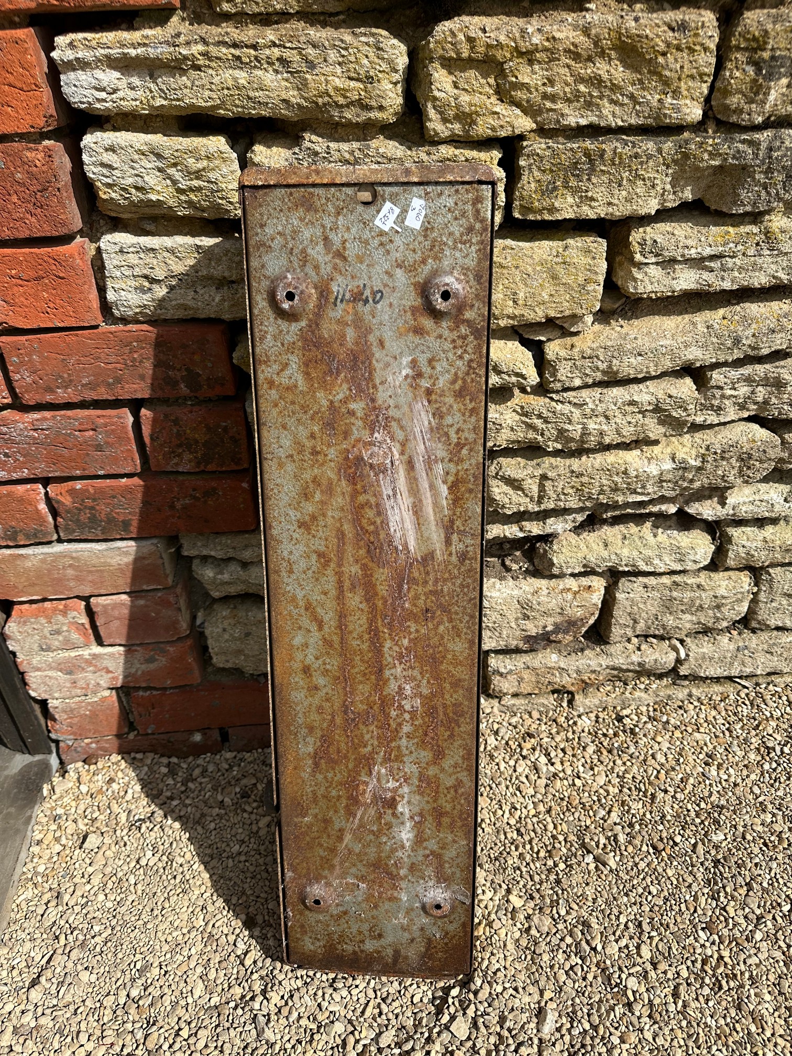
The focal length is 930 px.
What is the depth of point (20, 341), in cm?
96.5
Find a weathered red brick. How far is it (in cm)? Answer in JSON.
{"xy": [152, 506], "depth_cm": 106.0}
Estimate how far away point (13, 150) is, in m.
0.876
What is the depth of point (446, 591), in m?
0.879
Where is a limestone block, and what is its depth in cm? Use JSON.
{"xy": [237, 72], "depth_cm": 86.0}
